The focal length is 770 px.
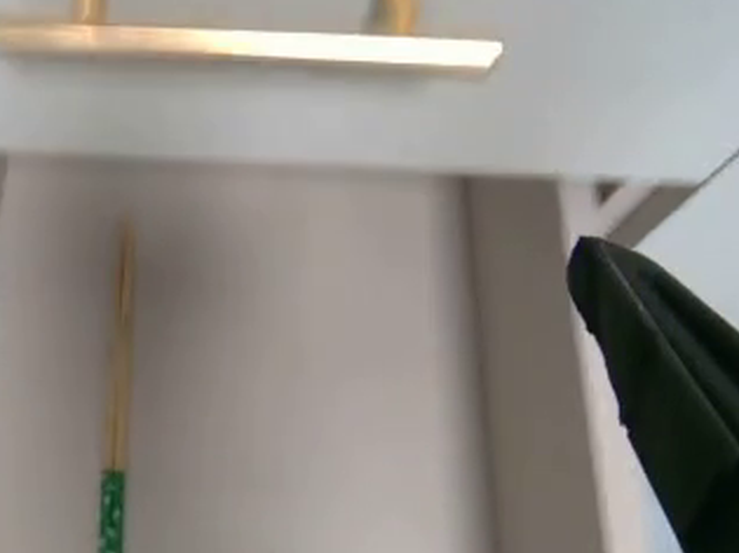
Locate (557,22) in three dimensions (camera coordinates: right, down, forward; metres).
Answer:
(0.065, -0.091, 0.290)

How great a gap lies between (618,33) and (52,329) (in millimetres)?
348

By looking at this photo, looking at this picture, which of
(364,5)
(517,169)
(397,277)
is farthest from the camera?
(397,277)

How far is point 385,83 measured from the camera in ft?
1.022

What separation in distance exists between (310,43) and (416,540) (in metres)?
0.315

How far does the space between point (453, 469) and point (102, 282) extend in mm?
246

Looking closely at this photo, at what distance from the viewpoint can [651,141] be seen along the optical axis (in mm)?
369

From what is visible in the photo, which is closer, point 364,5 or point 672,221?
point 364,5

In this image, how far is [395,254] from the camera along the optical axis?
51.0 cm

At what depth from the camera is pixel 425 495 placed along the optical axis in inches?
18.41

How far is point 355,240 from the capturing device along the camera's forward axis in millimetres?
511

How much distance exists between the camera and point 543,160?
0.374m

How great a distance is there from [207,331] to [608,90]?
268mm

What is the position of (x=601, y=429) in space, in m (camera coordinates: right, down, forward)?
(0.099, 0.068, 0.363)

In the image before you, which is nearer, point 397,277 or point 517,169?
point 517,169

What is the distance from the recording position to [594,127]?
0.355 metres

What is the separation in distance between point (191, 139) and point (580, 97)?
16.1 cm

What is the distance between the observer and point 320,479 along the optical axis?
46.0 cm

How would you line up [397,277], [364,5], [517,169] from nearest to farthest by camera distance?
[364,5] < [517,169] < [397,277]

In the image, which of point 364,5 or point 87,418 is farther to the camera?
point 87,418

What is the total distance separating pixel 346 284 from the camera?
498mm

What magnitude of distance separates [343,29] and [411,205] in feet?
0.833

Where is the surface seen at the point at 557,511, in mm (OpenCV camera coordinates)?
(87, 114, 393)
